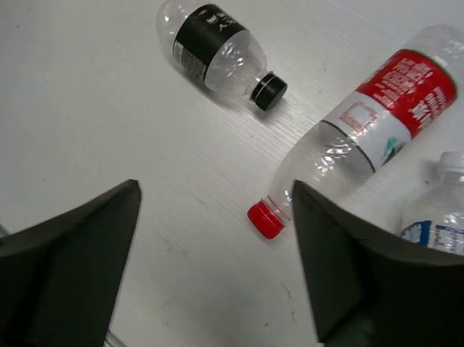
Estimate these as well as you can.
Project the centers of the white cap at <459, 162> and the red cap at <261, 216> onto the image's horizontal axis. Which end of the resulting interval, right or left, comes from the white cap at <459, 162>?
Right.
If detections are sorted by top-left-origin y in ascending order, which comes first, the white cap at <459, 162> or the red cap at <261, 216>?
The white cap.
Calling sorted(objects, key=lambda o: o.y) on pixel coordinates with y pointing down, which is last, the red cap at <261, 216> or the white cap at <459, 162>?
The red cap.
On a centred gripper, which side is a bumper pad against the white cap at <459, 162> least needed, left or right?
Left.
